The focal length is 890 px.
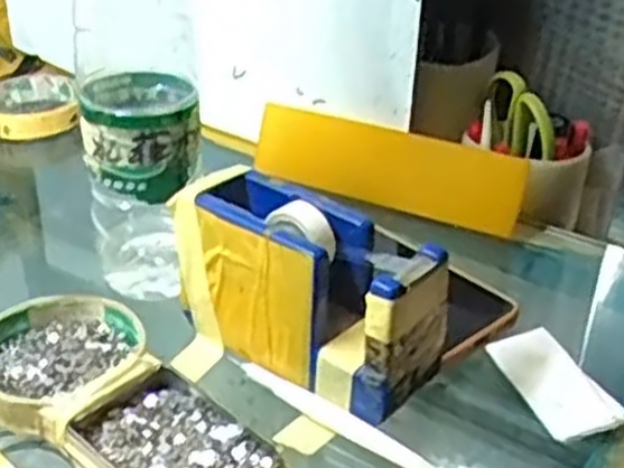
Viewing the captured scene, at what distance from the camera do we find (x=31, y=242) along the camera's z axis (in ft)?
3.039

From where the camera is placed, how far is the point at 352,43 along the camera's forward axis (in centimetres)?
58.1

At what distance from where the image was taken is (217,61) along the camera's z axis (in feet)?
2.202

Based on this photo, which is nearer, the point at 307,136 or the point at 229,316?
the point at 229,316

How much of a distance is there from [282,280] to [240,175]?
74mm

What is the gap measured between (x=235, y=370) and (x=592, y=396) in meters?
0.169

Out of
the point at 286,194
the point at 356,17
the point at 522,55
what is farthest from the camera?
the point at 522,55

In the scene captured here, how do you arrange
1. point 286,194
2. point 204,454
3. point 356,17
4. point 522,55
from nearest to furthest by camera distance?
1. point 204,454
2. point 286,194
3. point 356,17
4. point 522,55

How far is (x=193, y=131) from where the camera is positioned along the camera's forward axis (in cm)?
45.6

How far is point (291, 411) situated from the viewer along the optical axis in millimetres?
417

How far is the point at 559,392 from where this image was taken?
424mm

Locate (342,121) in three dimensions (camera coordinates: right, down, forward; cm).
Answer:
(2.0, -7.6, 60.3)

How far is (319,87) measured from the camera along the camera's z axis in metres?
0.622

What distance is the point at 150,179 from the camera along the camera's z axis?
449mm

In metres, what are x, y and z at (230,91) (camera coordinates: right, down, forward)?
(-0.063, -0.109, 0.681)

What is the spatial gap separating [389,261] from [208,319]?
0.374 ft

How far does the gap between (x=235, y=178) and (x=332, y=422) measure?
5.24 inches

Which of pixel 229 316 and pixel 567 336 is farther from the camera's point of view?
pixel 567 336

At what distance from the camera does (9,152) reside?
690mm

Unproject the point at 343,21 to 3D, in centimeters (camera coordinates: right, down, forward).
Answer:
(2.0, -13.7, 57.8)

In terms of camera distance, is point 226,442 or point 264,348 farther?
point 264,348

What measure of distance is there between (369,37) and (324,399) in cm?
25.9

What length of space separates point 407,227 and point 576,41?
17.2 centimetres
